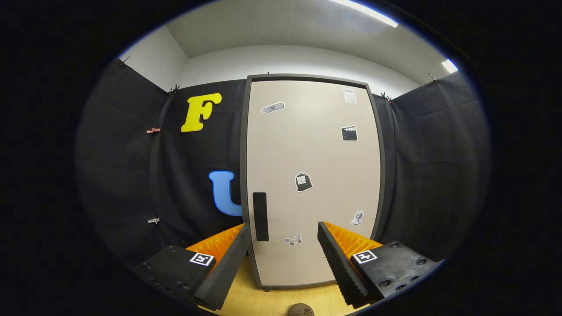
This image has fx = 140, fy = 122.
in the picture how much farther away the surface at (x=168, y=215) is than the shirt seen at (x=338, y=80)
Not in frame.
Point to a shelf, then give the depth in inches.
Not visible.
Find the dark vertical handle. Give the pixel, then the depth in inches.
(x=260, y=216), 12.4 inches
How far does the camera sit from the surface at (x=369, y=133)?
About 13.1 inches.
